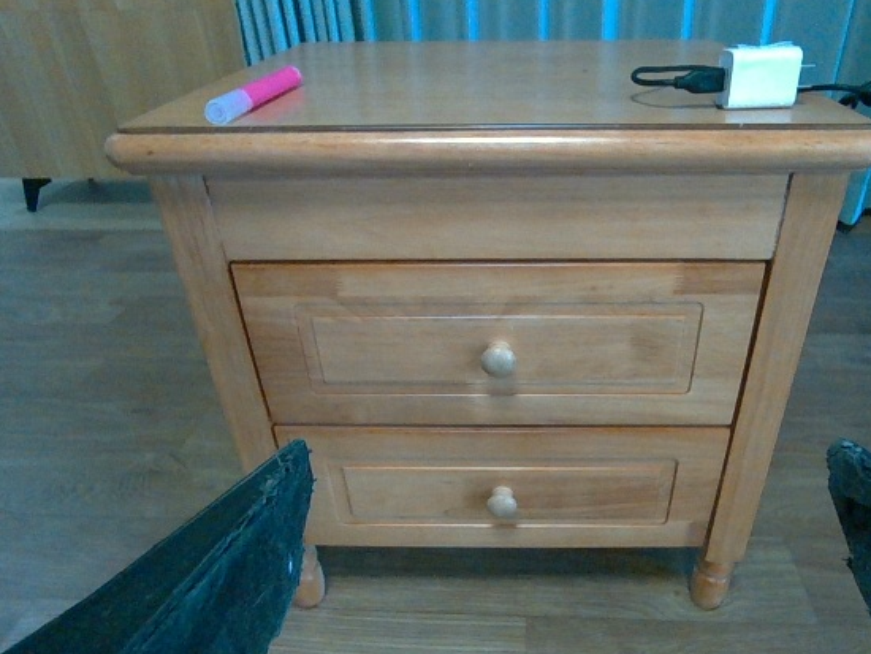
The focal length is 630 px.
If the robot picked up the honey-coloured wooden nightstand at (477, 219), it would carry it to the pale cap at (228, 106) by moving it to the left in the frame.
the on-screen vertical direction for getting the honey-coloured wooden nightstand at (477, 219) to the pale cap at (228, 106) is up
